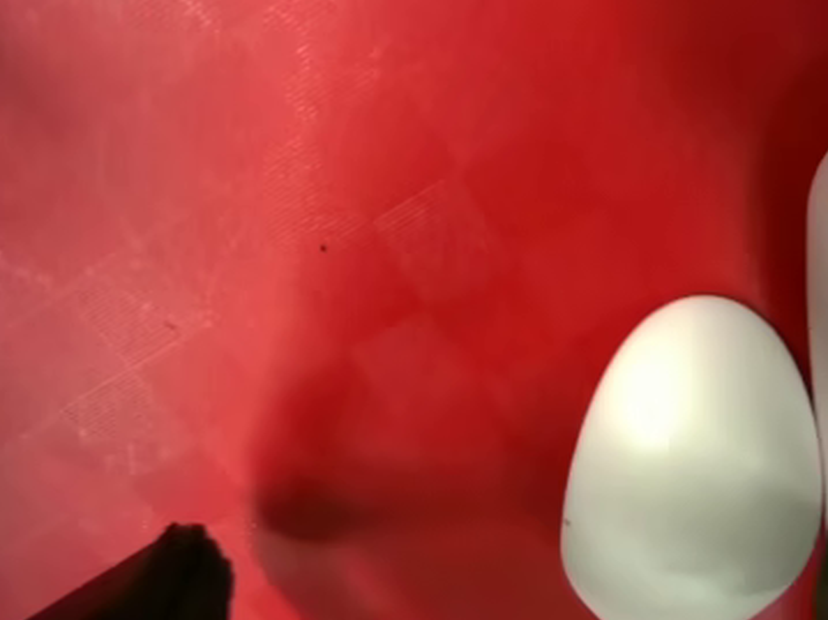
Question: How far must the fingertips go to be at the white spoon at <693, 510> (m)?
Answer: approx 0.026 metres

